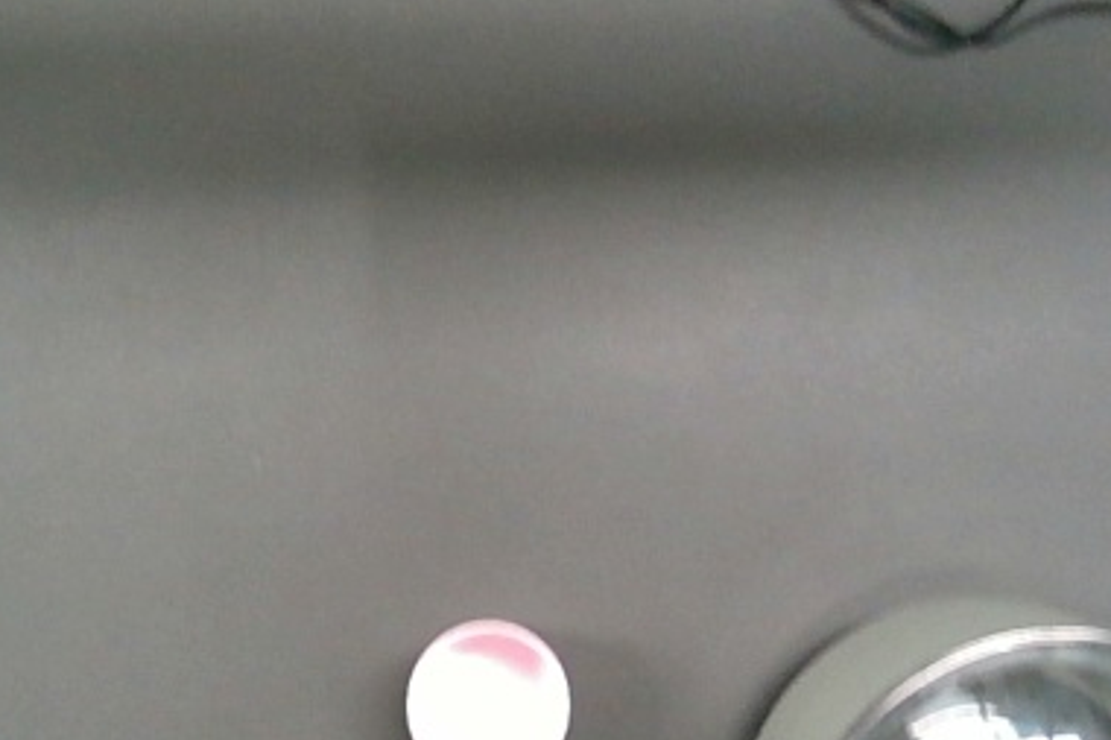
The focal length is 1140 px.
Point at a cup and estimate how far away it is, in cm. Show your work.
Pixel: (492, 703)
Opposite edges: (404, 704), (571, 704)
Span in pixels = 571 - 404 = 167 px
Real span ≈ 8.4 cm
Depth = focal length · real span / span in pixels = 1140 · 8.4 / 167 = 57.3 cm
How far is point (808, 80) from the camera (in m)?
0.621
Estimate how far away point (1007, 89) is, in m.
0.621
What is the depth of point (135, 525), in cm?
61.8
